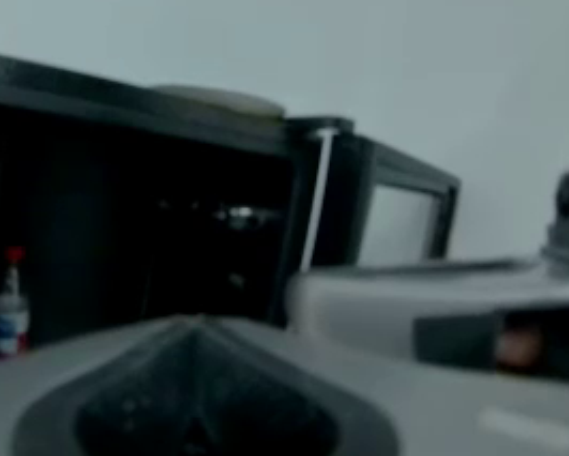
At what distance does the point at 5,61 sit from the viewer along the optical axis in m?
0.13

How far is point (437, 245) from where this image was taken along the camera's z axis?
23.65 inches

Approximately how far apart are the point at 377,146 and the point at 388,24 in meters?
0.53

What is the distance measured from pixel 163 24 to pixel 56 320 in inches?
23.19

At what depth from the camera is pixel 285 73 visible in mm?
711

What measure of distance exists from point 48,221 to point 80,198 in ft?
0.21

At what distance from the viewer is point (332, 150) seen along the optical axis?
31.8cm

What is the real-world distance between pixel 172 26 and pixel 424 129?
54.3 cm

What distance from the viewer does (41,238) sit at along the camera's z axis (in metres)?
0.42

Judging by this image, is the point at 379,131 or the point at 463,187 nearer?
the point at 463,187

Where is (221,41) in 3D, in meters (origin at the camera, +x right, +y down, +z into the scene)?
(-0.117, -0.387, 0.591)

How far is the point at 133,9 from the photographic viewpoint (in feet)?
1.51

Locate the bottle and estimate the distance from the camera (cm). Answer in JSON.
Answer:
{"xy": [9, 309], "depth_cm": 37.0}

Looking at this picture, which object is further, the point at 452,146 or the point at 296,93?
the point at 296,93

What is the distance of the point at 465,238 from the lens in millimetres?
598

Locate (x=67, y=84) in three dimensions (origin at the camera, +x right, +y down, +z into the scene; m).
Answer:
(-0.141, -0.093, 0.166)

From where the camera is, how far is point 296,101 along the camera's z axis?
0.75 meters

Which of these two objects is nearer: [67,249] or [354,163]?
[354,163]
